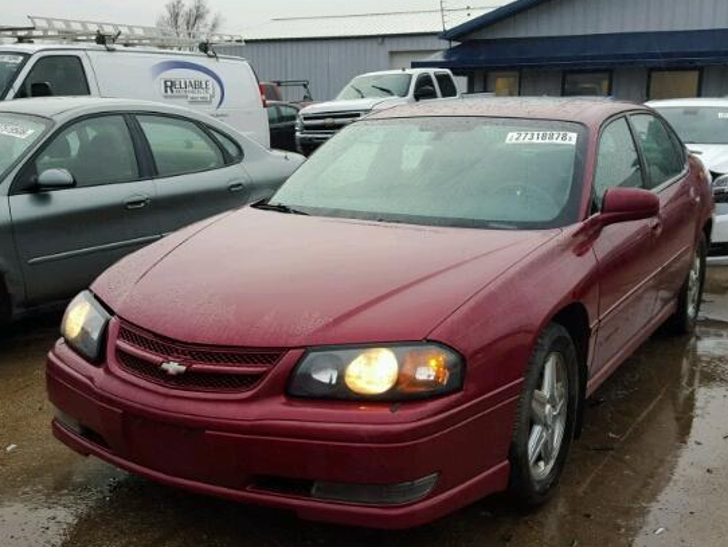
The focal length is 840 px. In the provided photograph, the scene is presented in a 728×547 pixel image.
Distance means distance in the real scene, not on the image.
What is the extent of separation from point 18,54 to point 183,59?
202 centimetres

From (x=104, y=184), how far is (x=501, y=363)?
144 inches

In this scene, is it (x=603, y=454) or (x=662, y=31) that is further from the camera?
(x=662, y=31)

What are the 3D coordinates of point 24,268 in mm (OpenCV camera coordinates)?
(-2045, -32, 5067)

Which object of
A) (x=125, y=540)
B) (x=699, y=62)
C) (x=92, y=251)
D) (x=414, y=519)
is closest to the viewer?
(x=414, y=519)

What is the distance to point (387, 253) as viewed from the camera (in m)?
3.20

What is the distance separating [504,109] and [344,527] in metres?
2.27

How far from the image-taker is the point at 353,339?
8.60 feet

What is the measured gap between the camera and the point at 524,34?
23.8 m

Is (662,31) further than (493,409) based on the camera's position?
Yes

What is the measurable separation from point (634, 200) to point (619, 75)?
2050 centimetres

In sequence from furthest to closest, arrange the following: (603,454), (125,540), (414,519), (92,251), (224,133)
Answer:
(224,133) > (92,251) > (603,454) > (125,540) > (414,519)

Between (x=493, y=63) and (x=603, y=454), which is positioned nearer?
(x=603, y=454)

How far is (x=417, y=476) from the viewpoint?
254cm

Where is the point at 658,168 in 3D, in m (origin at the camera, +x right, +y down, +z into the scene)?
(1.73, -0.61, 4.94)

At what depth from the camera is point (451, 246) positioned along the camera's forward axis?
10.7 feet

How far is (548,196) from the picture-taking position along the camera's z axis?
12.1 ft

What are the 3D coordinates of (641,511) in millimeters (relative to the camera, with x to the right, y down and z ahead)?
(1091, 935, 3276)

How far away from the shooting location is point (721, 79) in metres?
21.8

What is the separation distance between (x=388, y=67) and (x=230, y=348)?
34894 mm

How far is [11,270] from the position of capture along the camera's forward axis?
500 cm

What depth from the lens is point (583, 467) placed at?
3.67 m

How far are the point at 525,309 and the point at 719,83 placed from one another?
21.4 meters
